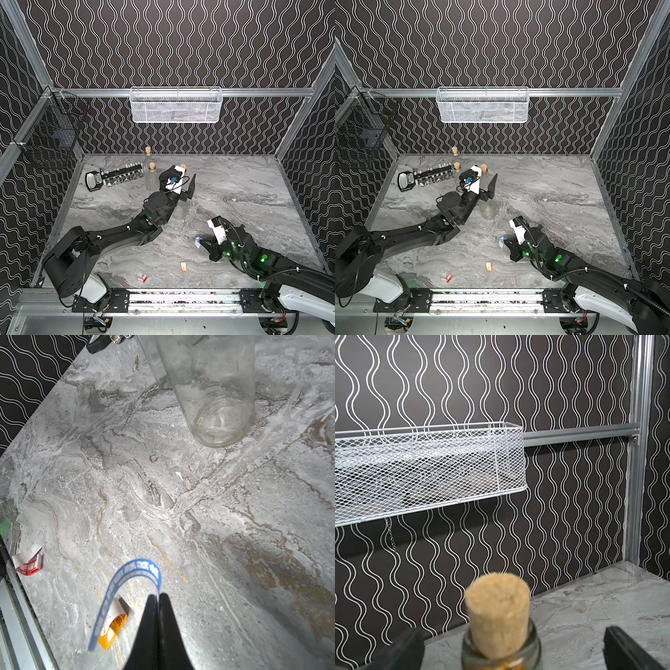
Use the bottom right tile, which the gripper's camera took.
Prompt: Figure out the three-component gripper-frame offset to the cork @ (497, 603). In inches, please. Use a full sentence.
Response: Expressed in the hand's own frame, the displacement to the cork @ (497, 603) is 0.2 inches to the left, 1.4 inches up and 0.5 inches back.

